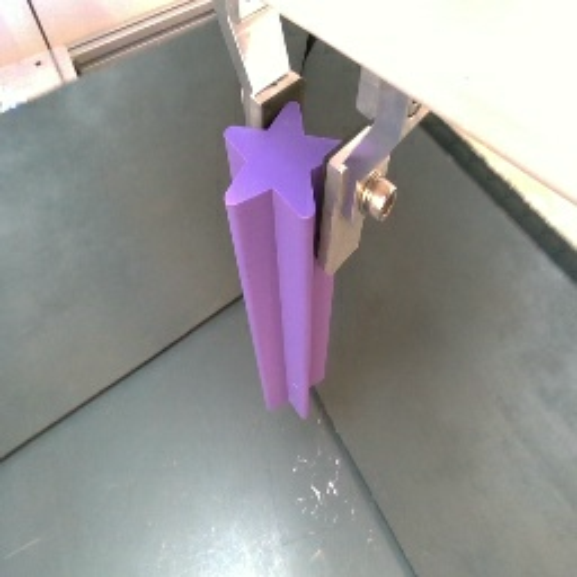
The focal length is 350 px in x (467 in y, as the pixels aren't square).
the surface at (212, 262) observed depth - 38 centimetres
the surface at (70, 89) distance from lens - 31 centimetres
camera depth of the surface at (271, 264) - 14 centimetres
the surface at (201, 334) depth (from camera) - 39 centimetres
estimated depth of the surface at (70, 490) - 33 centimetres
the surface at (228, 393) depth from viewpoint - 36 centimetres
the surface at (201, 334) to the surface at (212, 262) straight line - 6 centimetres
